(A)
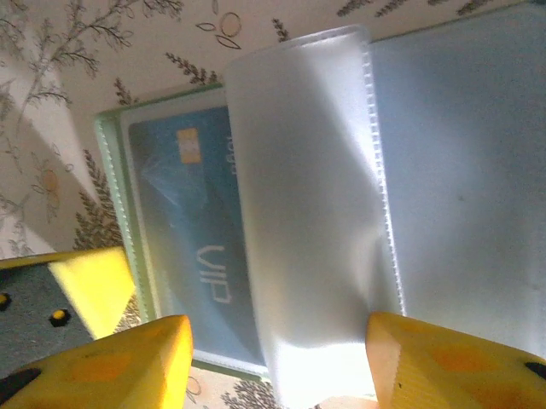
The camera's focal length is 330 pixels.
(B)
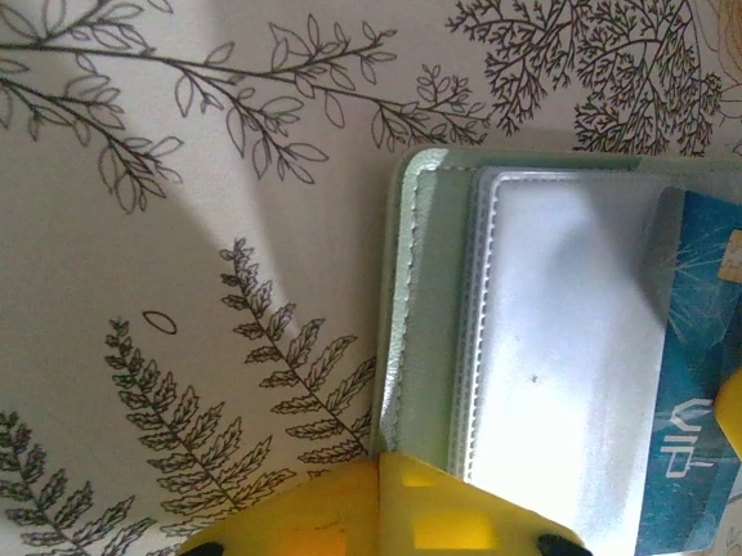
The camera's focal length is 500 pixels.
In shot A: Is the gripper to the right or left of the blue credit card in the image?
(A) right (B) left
A

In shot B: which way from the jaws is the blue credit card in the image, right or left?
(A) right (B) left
A

